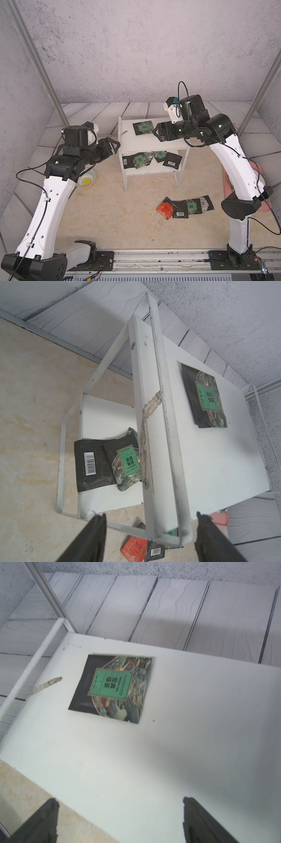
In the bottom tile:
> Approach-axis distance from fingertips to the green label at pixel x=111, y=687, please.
about 11.7 centimetres
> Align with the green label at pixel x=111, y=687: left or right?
left
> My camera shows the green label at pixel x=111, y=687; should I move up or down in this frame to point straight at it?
up
